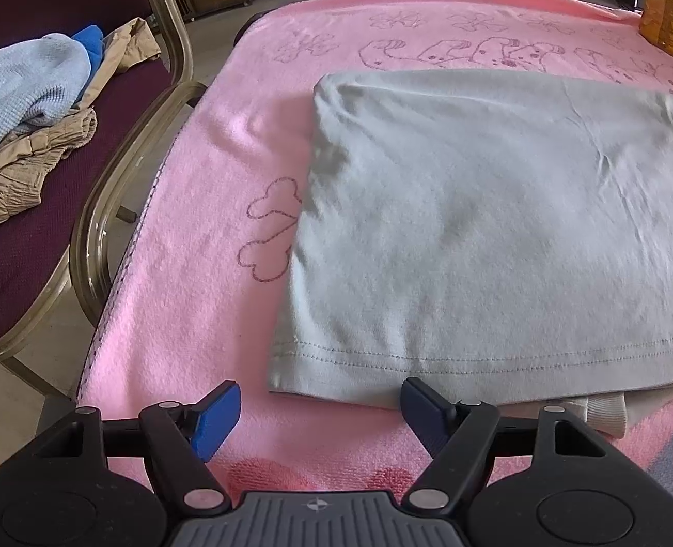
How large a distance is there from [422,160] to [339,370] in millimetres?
132

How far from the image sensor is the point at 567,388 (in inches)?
5.34

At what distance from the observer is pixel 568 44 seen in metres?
0.30

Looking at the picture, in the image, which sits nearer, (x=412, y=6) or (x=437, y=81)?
(x=437, y=81)

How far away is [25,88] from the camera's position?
18.6 centimetres

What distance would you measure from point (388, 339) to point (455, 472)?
0.322 feet

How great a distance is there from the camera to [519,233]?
7.11 inches

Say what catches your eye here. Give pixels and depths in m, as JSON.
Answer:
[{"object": "pale grey garment", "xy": [496, 219], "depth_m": 0.187}, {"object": "maroon chair", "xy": [57, 179], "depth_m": 0.221}, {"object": "pink blanket", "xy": [223, 173], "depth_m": 0.257}]

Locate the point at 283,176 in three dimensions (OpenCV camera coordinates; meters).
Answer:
(-0.034, -0.063, 0.242)

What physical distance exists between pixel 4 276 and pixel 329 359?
0.23 m

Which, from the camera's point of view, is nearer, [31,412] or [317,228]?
[317,228]

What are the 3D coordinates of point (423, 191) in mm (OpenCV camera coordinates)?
(48, -45, 205)

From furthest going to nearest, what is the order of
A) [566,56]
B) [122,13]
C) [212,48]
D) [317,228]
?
[212,48], [122,13], [566,56], [317,228]

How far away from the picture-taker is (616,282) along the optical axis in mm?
156

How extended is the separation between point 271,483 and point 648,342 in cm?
18.3

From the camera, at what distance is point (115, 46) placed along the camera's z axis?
286 millimetres

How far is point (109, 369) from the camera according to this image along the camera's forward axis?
0.18 metres

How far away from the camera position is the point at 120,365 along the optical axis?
0.602 ft
